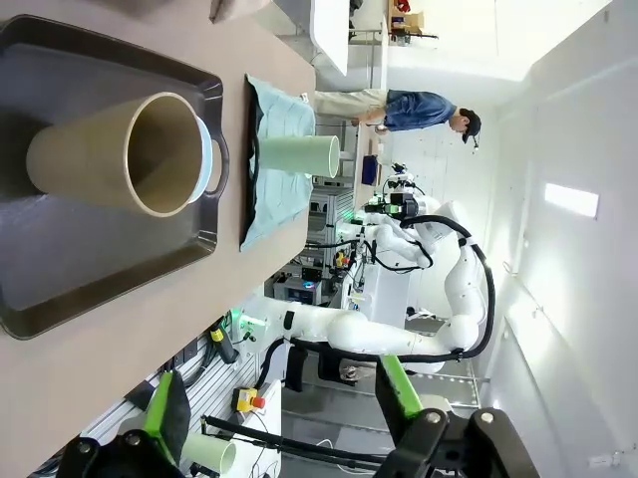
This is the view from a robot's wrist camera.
(1) How much distance separates the camera from the tan cup at (121, 153)? Tell me briefly.
Solution: The tan cup at (121, 153) sits about 0.19 m away.
(2) Next, the distance between pixel (364, 272) and the tan cup at (121, 153). Tell me briefly.
Solution: Straight line: 2.65 m.
(3) distance camera pixel (354, 53)
Tell me briefly.
Solution: Its depth is about 3.56 m.
(4) does the camera sit more than 5.1 m from pixel (486, 84)
Write 1 for yes and 0 for no.
Solution: 0
